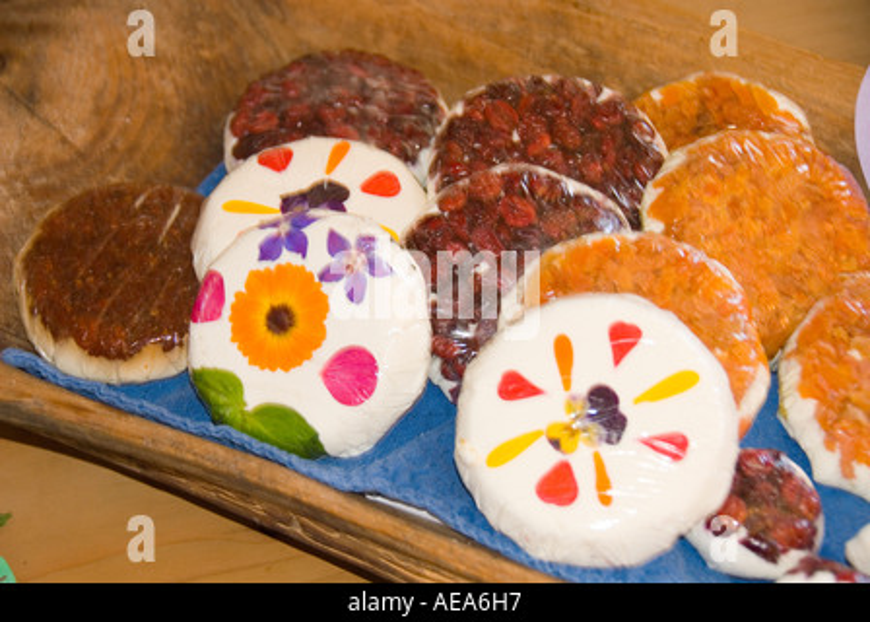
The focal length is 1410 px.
**Question:** How wide is the pink flower petal seen at 350,376 where the fingers would close on it in inches? Digits only.
**Answer:** 0.9

**Question:** With the gripper opened to 3 inches, will the orange gerbera flower fit between the fingers?
**Answer:** yes

